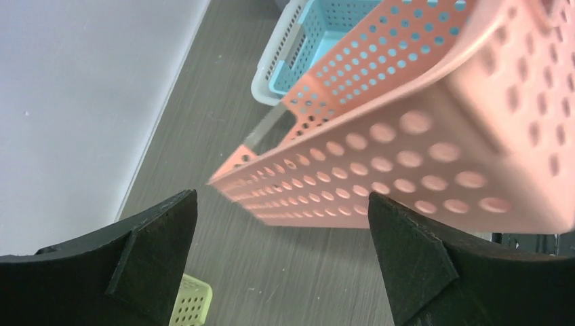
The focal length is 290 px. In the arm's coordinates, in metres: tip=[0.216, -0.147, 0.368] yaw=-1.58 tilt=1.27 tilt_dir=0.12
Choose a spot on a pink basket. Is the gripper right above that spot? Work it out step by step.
Pink basket: pixel (446, 135)
Going straight down, the gripper lands at: (369, 253)
Offset right in the picture: about 0.073 m
Offset up in the picture: about 0.007 m
Picture right, in the arm's axes = (cos(yaw), sin(yaw)) = (cos(-1.58), sin(-1.58)) = (-0.009, -1.000)
Picture up, in the arm's axes = (-sin(yaw), cos(yaw)) = (1.000, -0.009)
Move = offset right * picture right + offset up * picture up = 0.073 * (-0.009, -1.000) + 0.007 * (1.000, -0.009) = (0.006, -0.073) m
Target = tip + move = (0.216, -0.147) + (0.006, -0.073) = (0.222, -0.220) m
Length of the move = sqrt(0.006^2 + (-0.073)^2) = 0.073 m
Lined up (within 0.02 m)? 0.073 >= 0.02, so no
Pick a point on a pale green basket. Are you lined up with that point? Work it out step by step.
Pale green basket: pixel (194, 295)
Going straight down, the gripper lands at: (369, 253)
Offset right in the picture: about -0.292 m
Offset up in the picture: about -0.065 m
Picture right, in the arm's axes = (cos(yaw), sin(yaw)) = (cos(-1.58), sin(-1.58)) = (-0.009, -1.000)
Picture up, in the arm's axes = (-sin(yaw), cos(yaw)) = (1.000, -0.009)
Move = offset right * picture right + offset up * picture up = -0.292 * (-0.009, -1.000) + (-0.065) * (1.000, -0.009) = (-0.062, 0.293) m
Target = tip + move = (0.216, -0.147) + (-0.062, 0.293) = (0.154, 0.146) m
Length of the move = sqrt((-0.062)^2 + 0.293^2) = 0.299 m
Lined up (within 0.02 m)? 0.299 >= 0.02, so no
